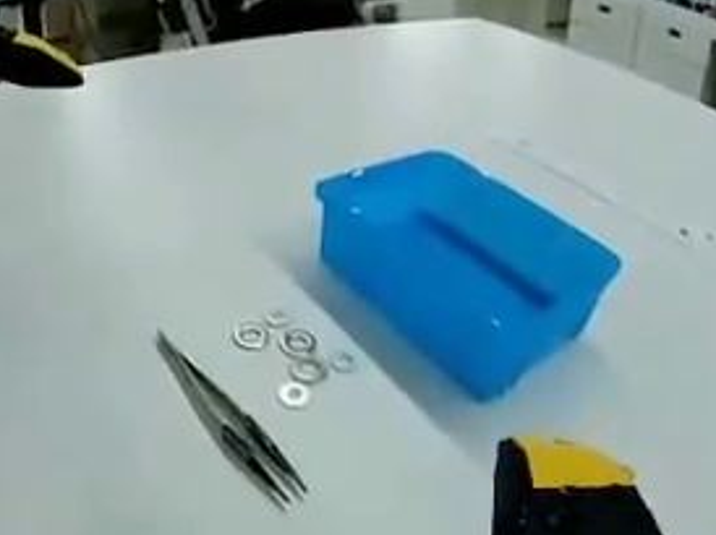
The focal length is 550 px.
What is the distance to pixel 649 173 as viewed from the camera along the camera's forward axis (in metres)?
0.56

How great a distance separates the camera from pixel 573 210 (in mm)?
467

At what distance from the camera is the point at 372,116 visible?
1.926 ft

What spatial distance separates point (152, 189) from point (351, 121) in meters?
0.24

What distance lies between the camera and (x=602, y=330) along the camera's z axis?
1.115 ft

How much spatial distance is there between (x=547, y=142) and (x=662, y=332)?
0.995 ft

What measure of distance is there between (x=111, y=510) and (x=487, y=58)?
0.87 m

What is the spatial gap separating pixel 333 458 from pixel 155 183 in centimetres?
27.7

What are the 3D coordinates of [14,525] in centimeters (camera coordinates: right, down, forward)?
(-13.1, 11.4, 17.8)

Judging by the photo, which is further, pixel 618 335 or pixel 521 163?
pixel 521 163

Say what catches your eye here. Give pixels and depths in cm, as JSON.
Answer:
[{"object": "container", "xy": [463, 264], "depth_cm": 37.5}]

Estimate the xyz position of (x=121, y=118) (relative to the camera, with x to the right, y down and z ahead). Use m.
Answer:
(-0.242, -0.154, 0.517)

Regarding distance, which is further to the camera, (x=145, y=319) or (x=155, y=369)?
(x=145, y=319)

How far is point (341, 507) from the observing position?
0.733ft

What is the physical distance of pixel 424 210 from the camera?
0.41 m

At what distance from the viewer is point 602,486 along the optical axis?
9.0 cm

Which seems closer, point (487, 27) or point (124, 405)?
point (124, 405)

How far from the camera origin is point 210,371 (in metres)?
0.27
